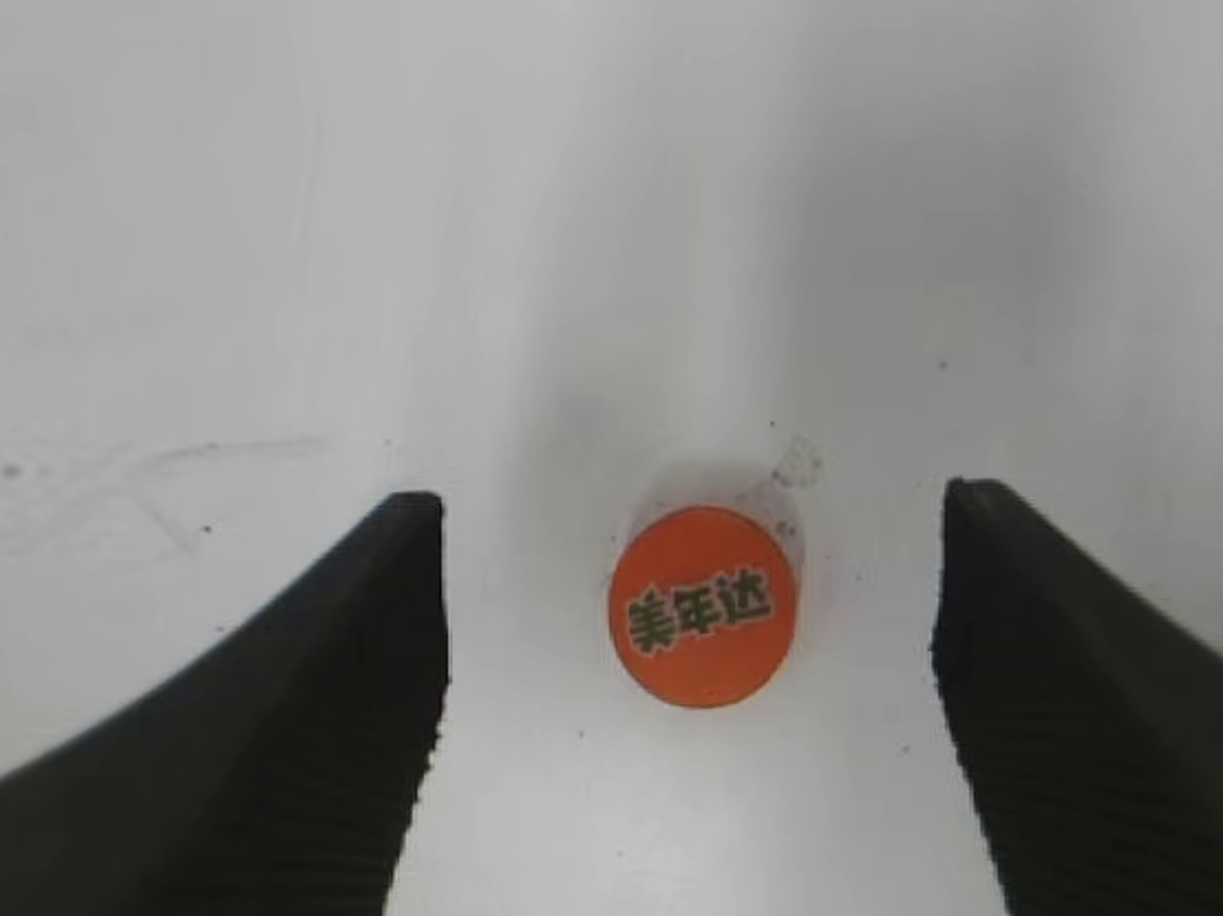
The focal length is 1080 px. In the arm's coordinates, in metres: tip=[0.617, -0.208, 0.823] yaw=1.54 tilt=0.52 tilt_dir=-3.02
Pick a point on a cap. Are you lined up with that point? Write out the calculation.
Cap: pixel (696, 608)
Spot straight below the gripper: (710, 544)
Offset right in the image ≈ -0.003 m
Offset up in the image ≈ -0.008 m
Image right, in the arm's axes = (cos(yaw), sin(yaw)) = (cos(1.54), sin(1.54)) = (0.031, 1.000)
Image up, in the arm's axes = (-sin(yaw), cos(yaw)) = (-1.000, 0.031)
Move = offset right · image right + offset up · image up = -0.003 · (0.031, 1.000) + (-0.008) · (-1.000, 0.031) = (0.008, -0.003) m
Target = tip + move = (0.617, -0.208) + (0.008, -0.003) = (0.625, -0.211) m
Length of the move = √(0.008² + (-0.003)²) = 0.009 m
Lined up (within 0.02 m)? 0.009 < 0.02, so yes
